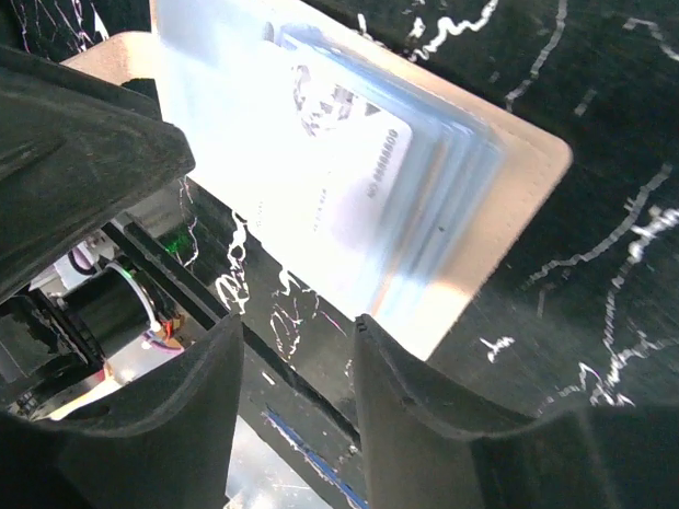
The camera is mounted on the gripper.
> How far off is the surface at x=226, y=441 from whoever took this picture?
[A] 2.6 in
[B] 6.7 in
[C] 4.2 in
[C] 4.2 in
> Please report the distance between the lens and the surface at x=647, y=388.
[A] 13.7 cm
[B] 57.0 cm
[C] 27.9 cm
[A] 13.7 cm
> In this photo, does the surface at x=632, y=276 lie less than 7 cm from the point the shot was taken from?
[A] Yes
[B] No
[B] No
